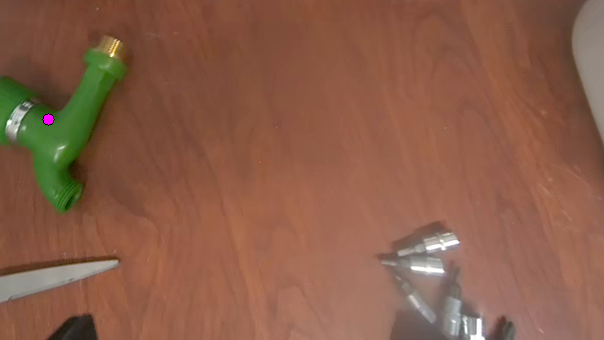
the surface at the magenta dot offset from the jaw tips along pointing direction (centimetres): 14.3
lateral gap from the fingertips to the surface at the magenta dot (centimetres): left by 12.4
